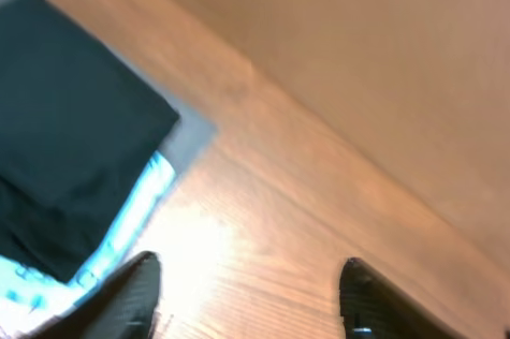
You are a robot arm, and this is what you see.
Q: I need to know whether the black cloth at pixel <40, 124> is less than 100 millimetres from the hand's fingertips. Return JSON.
A: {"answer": false}
